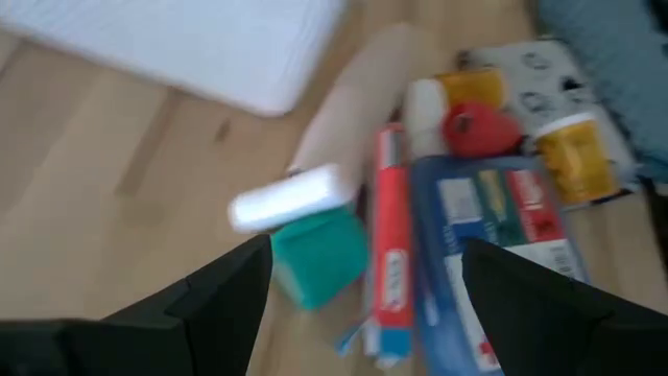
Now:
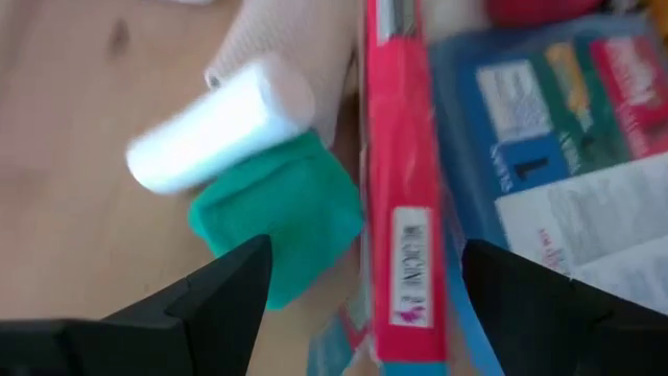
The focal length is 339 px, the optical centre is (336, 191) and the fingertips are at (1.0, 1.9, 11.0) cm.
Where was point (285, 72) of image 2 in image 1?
[340, 173]
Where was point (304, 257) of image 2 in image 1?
[333, 277]
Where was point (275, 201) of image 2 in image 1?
[321, 241]
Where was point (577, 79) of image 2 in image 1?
[498, 192]
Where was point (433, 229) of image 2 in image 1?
[409, 262]
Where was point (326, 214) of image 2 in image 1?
[348, 253]
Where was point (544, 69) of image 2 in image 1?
[479, 184]
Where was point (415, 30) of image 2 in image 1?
[402, 162]
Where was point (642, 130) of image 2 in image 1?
[534, 226]
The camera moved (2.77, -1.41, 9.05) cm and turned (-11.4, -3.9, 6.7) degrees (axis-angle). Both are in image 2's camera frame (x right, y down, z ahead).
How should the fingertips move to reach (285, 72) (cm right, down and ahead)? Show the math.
In image 1: (340, 173)
Lens distortion: small
Without the rotation = (340, 173) rotated by (11.4, 3.9, -6.7) degrees = (357, 102)
Parallax in x = 357 - 285 = 72 px
Pixels from centre = 357 - 336 = 21 px
Depth = (focal length * move right - pixels from centre * move ahead) / parallax = (339 * 2.77 - 21 * 9.05) / 72 = (939.03 - 190.05) / 72 = 748.98 / 72 = 10.4 cm
Right of the camera = (x - centre x) * depth / focal length = (285 - 336) * 10.4 / 339 = -1.6 cm
Down from the camera = (y - centre y) * depth / focal length = (72 - 191) * 10.4 / 339 = -3.7 cm
Offset = (right, down, depth) - fingertips = (-1.6, -3.7, 10.4) - (1.0, 1.9, 11.0) = (-2.6, -5.6, -0.6) cm
Would closing now pinch that exact spot? no
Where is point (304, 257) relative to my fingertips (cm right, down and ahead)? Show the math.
In image 1: (333, 277)
Lens distortion: small
Without the rotation = (333, 277) rotated by (11.4, 3.9, -6.7) degrees = (362, 206)
Parallax in x = 362 - 304 = 58 px
Pixels from centre = 362 - 336 = 26 px
Depth = (focal length * move right - pixels from centre * move ahead) / parallax = (339 * 2.77 - 26 * 9.05) / 58 = (939.03 - 235.3) / 58 = 703.73 / 58 = 12.1 cm
Right of the camera = (x - centre x) * depth / focal length = (304 - 336) * 12.1 / 339 = -1.1 cm
Down from the camera = (y - centre y) * depth / focal length = (257 - 191) * 12.1 / 339 = 2.4 cm
Offset = (right, down, depth) - fingertips = (-1.1, 2.4, 12.1) - (1.0, 1.9, 11.0) = (-2.1, 0.5, 1.1) cm
Would closing now pinch that exact spot? maybe
